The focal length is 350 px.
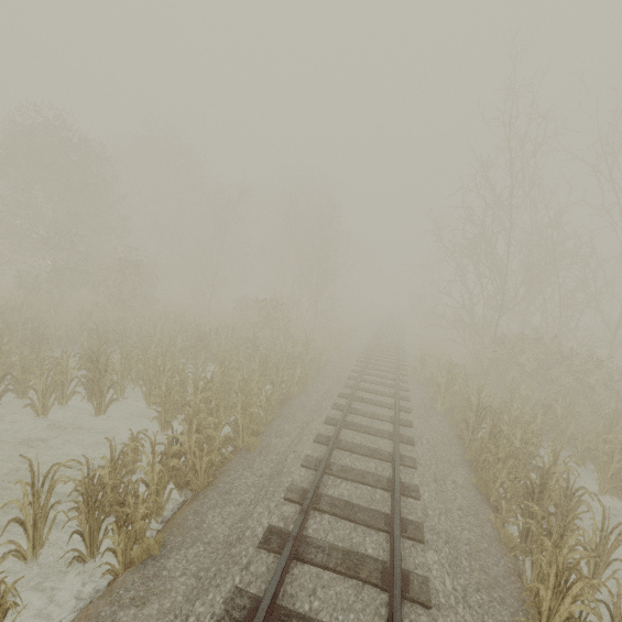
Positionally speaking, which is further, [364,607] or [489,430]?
[489,430]

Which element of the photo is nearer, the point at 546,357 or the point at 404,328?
the point at 546,357

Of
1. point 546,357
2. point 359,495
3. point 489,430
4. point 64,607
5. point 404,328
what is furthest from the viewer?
point 404,328

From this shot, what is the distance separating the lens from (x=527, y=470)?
10033 millimetres

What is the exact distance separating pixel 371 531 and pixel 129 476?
522cm

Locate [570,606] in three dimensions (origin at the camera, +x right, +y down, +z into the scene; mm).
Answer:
(3216, 3662, 4510)

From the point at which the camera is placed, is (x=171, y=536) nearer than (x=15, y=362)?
Yes

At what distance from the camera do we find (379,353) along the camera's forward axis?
820 inches

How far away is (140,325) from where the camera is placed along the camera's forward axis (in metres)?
15.8

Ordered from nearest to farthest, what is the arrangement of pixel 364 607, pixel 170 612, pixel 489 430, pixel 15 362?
pixel 170 612 < pixel 364 607 < pixel 489 430 < pixel 15 362

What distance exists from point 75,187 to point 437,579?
82.6 feet

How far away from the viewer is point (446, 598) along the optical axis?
500cm

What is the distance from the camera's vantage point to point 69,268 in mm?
20152

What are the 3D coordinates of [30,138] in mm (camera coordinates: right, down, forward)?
(-16315, -10023, 19835)

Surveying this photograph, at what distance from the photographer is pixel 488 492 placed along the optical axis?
799 centimetres

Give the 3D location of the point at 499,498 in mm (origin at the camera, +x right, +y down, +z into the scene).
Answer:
(4253, 4245, 8166)

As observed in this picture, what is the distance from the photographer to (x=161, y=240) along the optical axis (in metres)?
32.5

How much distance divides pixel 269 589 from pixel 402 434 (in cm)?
640

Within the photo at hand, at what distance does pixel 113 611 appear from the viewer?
13.9ft

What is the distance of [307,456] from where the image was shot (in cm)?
803

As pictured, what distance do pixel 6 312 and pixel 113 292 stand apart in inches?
223

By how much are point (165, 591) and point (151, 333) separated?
491 inches
